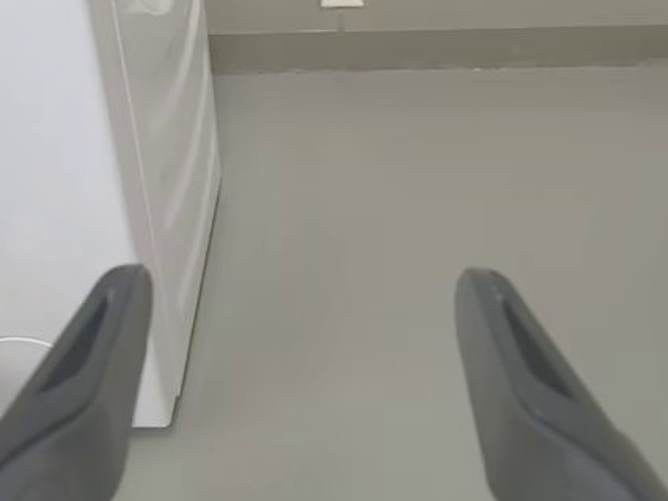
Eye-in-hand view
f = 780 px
Let me know the depth of the spot at (x=183, y=413). Give it in centimetres.

The z-distance from the camera to the spot at (x=183, y=413) is 68.4 centimeters.

Say which is nearer to the lens: the spot at (x=80, y=244) or the spot at (x=340, y=198).

Looking at the spot at (x=80, y=244) and the spot at (x=340, y=198), what sits nearer the lens is the spot at (x=80, y=244).

Which object, the spot at (x=247, y=69) or the spot at (x=418, y=281), has more distance to the camera?

Seen from the camera, of the spot at (x=247, y=69) and the spot at (x=418, y=281) the further one is the spot at (x=247, y=69).

Compute the norm of the vector from the spot at (x=247, y=69) to the spot at (x=80, y=244). Give it in centimetres.

The distance of the spot at (x=247, y=69) from the spot at (x=80, y=244) is about 72.0 centimeters.

What distance is there between the spot at (x=418, y=281) and the spot at (x=183, y=413)? Give it in centimetres.

Between the spot at (x=418, y=281) and the spot at (x=183, y=413), the distance is 27.1 centimeters.

Compared with the spot at (x=401, y=41), is the spot at (x=609, y=237) closer to the camera?

yes

How far is it from the spot at (x=340, y=198) over to the spot at (x=401, y=41)? Give it in centimetres.

The vector from the spot at (x=340, y=198) to the spot at (x=401, y=41) has a length of 38.2 centimeters.

